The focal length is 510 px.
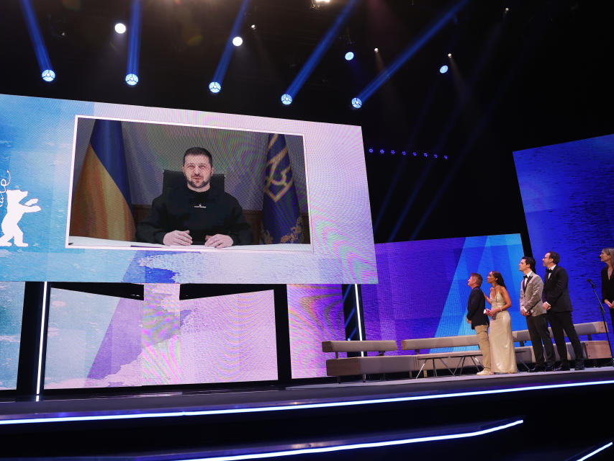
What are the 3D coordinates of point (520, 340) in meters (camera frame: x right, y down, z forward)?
(3.51, 1.81, 8.45)

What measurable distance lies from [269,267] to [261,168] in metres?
1.47

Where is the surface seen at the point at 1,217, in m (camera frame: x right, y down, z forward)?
(-3.72, -0.16, 6.22)

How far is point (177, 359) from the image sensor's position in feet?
24.6

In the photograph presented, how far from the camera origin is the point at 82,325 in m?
7.11

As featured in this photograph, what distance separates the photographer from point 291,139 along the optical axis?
25.7 feet

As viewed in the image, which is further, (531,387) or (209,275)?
(209,275)

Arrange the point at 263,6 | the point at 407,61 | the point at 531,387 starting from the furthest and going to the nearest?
1. the point at 407,61
2. the point at 263,6
3. the point at 531,387

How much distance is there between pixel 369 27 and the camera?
7.68 meters

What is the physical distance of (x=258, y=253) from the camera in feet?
23.5

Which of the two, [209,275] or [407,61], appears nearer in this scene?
[209,275]

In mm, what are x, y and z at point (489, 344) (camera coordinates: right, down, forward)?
(2279, 1428, 6421)

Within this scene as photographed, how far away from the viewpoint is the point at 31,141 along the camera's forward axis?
259 inches

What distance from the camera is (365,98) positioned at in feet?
28.7

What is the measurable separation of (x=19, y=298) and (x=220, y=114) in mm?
3796

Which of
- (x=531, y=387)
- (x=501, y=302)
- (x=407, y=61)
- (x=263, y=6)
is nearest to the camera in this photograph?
(x=531, y=387)

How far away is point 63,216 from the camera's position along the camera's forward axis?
21.2 feet

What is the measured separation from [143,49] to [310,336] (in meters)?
5.07

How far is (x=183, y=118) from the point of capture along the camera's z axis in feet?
24.2

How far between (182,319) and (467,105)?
6.30m

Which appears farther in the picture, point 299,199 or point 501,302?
point 299,199

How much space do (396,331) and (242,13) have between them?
19.4 feet

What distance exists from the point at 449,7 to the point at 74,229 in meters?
6.09
